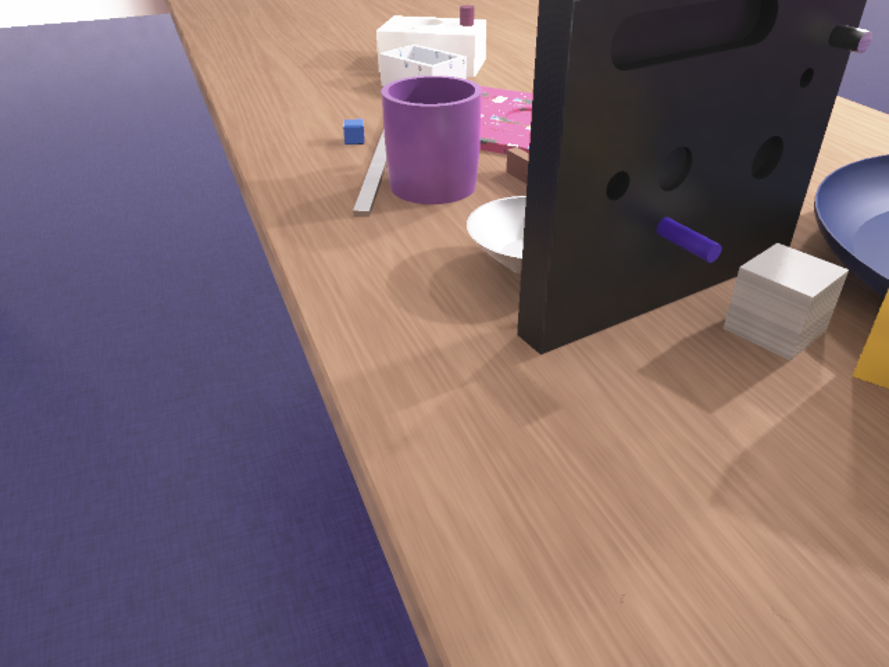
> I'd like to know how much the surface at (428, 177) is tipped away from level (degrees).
roughly 87°
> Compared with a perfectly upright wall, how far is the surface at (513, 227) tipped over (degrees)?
roughly 46°
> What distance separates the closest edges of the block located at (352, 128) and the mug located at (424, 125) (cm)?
roughly 7 centimetres
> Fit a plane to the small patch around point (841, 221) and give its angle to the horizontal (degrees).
roughly 31°
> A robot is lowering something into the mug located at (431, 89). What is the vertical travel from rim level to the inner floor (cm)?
roughly 7 centimetres
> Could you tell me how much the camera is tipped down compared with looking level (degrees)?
roughly 36°
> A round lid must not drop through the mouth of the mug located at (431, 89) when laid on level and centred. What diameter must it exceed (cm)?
roughly 6 centimetres
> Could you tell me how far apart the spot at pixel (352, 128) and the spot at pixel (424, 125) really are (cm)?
roughly 14 centimetres
